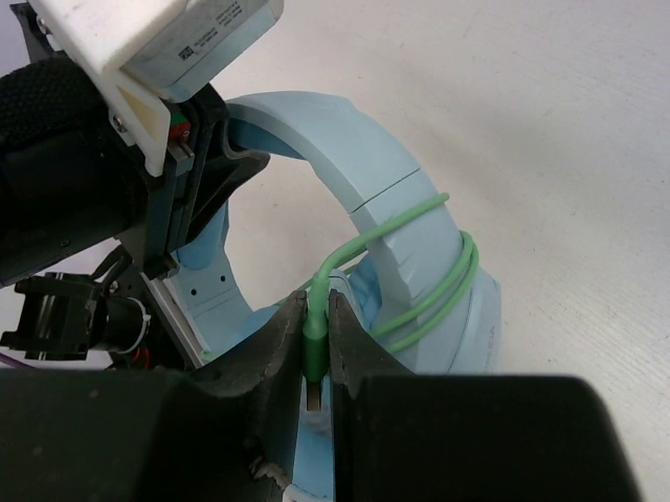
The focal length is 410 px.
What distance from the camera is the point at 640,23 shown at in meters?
0.32

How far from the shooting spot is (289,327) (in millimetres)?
108

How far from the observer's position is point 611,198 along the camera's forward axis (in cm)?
29.7

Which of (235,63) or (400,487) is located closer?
(400,487)

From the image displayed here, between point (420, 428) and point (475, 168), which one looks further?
point (475, 168)

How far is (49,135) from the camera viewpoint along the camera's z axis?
0.13m

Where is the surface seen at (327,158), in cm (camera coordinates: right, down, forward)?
(-0.3, -3.6, 15.1)

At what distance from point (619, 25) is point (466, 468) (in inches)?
16.38

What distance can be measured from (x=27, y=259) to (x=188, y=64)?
0.297 ft

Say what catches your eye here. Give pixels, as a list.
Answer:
- thin pale green cable [403, 220]

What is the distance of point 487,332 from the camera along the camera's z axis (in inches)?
6.77

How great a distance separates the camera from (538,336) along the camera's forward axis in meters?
0.30

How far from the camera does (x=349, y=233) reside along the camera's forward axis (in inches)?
15.50

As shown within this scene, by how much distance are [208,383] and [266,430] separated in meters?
0.01

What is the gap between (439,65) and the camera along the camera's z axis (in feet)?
1.28

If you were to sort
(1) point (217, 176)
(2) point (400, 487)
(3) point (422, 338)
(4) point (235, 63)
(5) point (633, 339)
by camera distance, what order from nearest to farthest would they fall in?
1. (2) point (400, 487)
2. (3) point (422, 338)
3. (1) point (217, 176)
4. (5) point (633, 339)
5. (4) point (235, 63)

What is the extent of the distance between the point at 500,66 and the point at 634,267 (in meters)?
0.20

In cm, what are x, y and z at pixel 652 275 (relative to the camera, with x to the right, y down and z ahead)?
(21.5, 1.2, 27.5)
